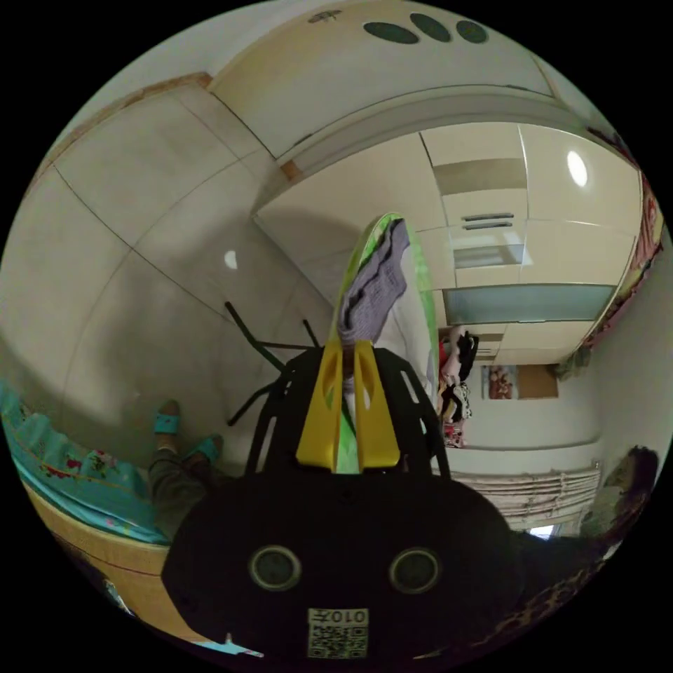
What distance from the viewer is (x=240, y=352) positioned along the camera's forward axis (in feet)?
3.169

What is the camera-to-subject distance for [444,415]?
1.910 metres

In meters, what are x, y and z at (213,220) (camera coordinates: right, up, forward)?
(-0.643, 0.628, 0.775)

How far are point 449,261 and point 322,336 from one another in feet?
3.402

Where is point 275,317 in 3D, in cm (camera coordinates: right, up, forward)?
(-38.8, 15.7, 116.2)

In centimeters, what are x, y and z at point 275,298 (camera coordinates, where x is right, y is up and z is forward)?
(-38.7, 27.5, 116.3)

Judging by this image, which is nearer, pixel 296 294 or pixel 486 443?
pixel 296 294

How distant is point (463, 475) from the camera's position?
172.3cm

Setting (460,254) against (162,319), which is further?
(460,254)

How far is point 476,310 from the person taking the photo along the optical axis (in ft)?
4.119

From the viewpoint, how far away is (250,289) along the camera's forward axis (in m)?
1.012

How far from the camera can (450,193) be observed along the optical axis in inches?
23.96

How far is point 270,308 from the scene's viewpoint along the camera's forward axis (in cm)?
112.9

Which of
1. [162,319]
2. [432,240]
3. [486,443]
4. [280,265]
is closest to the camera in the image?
[162,319]

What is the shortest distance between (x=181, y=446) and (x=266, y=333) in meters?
0.760

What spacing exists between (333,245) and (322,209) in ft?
0.760

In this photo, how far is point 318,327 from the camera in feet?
4.947

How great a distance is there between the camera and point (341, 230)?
3.114ft

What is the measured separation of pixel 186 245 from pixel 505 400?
3378 millimetres

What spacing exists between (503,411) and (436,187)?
2650 mm

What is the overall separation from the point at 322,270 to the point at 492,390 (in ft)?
8.438

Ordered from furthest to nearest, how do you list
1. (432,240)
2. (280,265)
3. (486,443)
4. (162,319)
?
(486,443) → (280,265) → (432,240) → (162,319)

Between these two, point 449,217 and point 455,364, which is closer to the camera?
point 449,217
